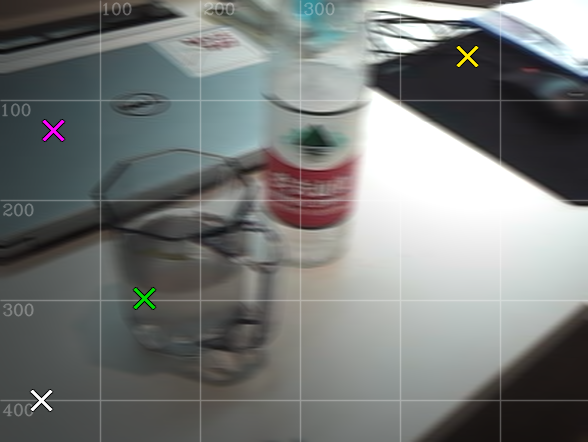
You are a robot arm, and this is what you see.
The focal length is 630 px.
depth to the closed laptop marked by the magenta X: 52.8 cm
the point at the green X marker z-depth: 35.2 cm
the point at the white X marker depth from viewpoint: 36.1 cm
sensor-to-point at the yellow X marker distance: 71.7 cm
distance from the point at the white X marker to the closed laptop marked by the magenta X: 24.4 cm
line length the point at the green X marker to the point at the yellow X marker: 51.6 cm
